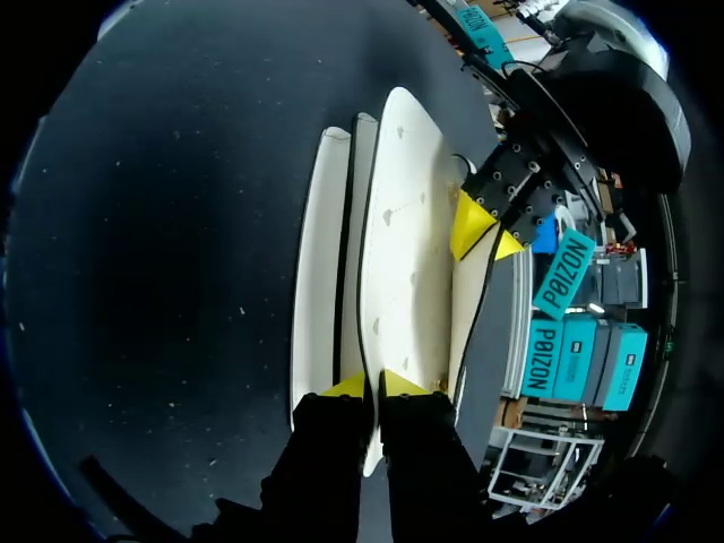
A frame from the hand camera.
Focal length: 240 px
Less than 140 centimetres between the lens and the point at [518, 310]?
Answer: yes
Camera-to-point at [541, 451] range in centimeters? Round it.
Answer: 168
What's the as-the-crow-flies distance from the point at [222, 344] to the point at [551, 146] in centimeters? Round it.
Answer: 20
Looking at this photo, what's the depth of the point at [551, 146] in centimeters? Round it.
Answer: 9
